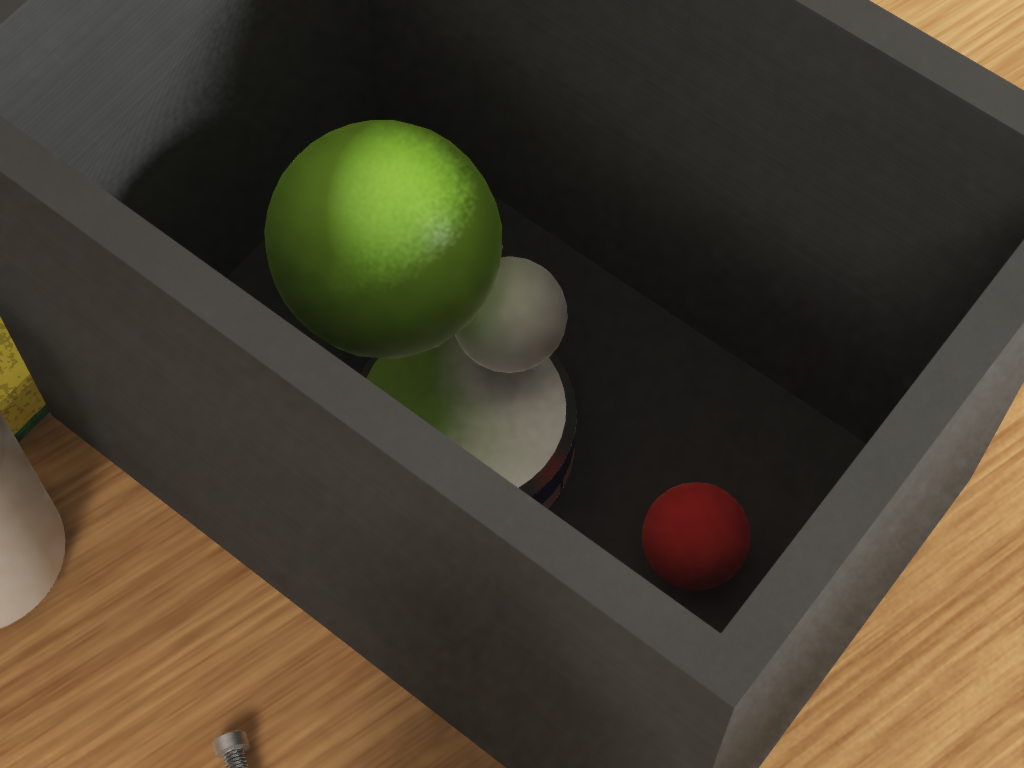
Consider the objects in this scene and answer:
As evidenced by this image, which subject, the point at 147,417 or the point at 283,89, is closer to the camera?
the point at 147,417

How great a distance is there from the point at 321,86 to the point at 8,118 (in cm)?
17.8

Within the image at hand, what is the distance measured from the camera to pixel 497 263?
24.63 inches

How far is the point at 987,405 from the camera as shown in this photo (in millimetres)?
552

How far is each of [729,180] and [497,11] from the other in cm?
10.3

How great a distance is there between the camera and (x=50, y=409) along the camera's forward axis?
0.712 metres

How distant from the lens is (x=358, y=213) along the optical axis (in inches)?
23.35

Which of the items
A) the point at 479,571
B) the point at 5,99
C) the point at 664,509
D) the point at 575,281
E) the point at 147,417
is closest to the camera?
the point at 479,571

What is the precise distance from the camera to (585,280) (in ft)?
2.436

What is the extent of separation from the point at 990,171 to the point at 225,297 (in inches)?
8.89

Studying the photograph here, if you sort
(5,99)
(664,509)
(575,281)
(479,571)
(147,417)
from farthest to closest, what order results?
(575,281) > (664,509) > (147,417) > (5,99) > (479,571)

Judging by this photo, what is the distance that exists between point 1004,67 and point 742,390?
0.661 feet

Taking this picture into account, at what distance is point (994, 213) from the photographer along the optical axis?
1.799ft

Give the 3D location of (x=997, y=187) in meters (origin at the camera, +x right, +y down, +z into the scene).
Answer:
(0.144, -0.058, 0.538)

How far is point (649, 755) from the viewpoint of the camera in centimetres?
51.8

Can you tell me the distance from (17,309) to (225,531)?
0.112 metres

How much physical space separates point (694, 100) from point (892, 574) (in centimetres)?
18.3

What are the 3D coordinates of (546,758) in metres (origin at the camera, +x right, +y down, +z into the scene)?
(0.011, 0.124, 0.603)

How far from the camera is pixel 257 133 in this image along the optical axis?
69.6cm

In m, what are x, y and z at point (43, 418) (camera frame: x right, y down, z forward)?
(-0.185, 0.014, 0.718)

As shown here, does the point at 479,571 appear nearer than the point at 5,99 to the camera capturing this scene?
Yes

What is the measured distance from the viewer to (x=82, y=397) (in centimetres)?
65.7
